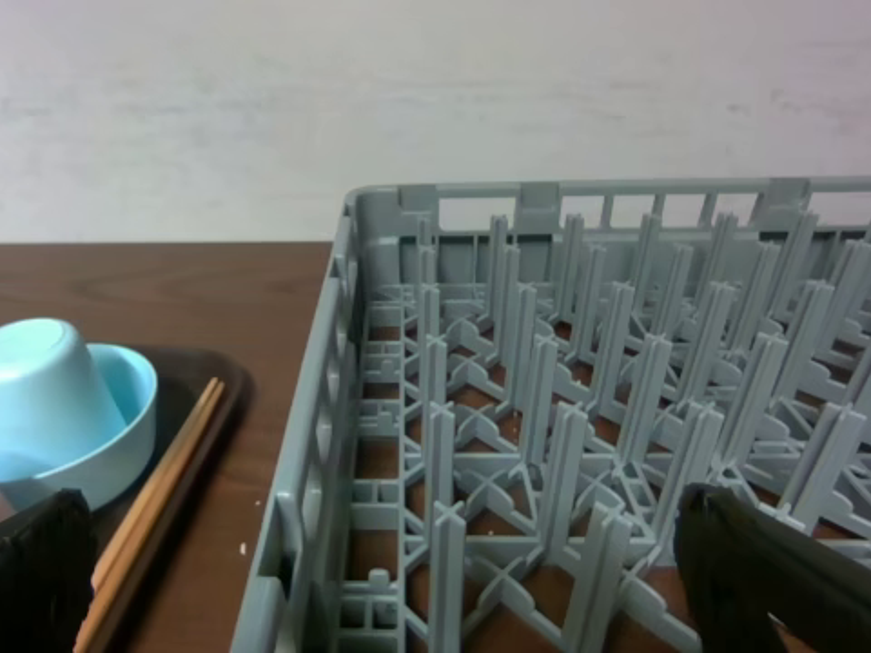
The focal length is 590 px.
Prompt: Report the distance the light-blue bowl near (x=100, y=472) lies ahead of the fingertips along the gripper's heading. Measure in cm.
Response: 17.0 cm

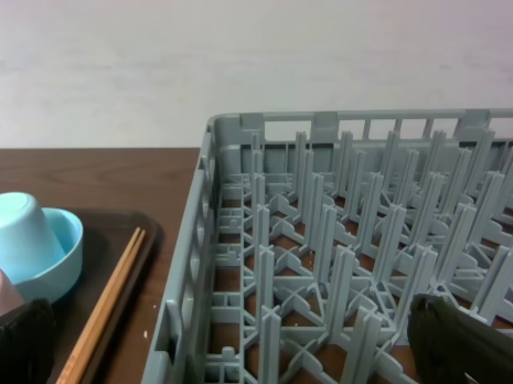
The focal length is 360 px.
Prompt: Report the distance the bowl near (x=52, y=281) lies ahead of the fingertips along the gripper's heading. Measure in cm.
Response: 17.5 cm

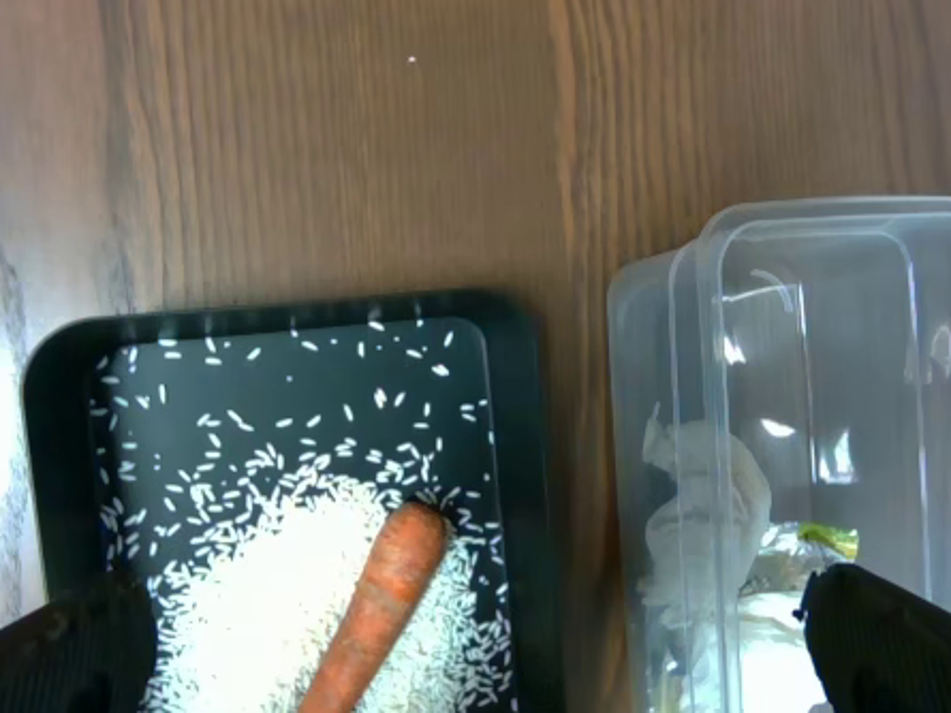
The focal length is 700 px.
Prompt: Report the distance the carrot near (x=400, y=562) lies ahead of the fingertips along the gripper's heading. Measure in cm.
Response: 14.8 cm

